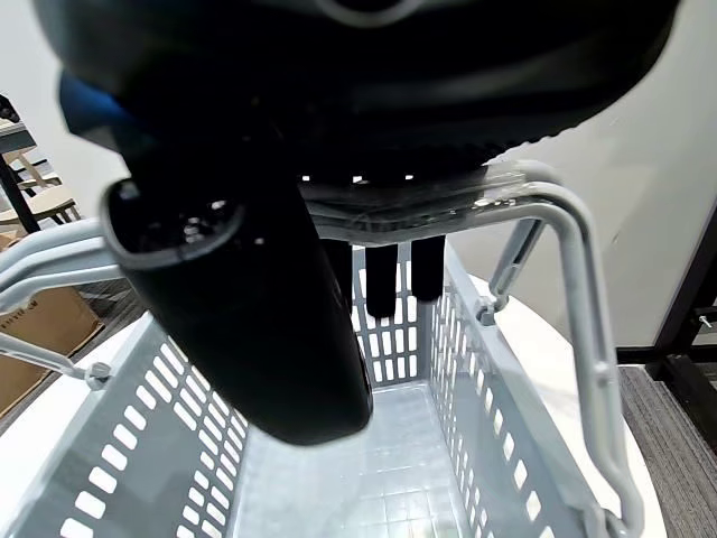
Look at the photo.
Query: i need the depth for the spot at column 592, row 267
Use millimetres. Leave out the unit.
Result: 98
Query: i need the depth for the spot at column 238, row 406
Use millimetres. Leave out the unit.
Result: 72
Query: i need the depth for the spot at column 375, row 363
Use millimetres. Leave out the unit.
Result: 423
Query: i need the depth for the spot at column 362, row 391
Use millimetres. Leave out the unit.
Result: 84
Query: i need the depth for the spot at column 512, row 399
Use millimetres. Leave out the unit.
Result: 179
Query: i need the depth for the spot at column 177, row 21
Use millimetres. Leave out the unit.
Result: 45
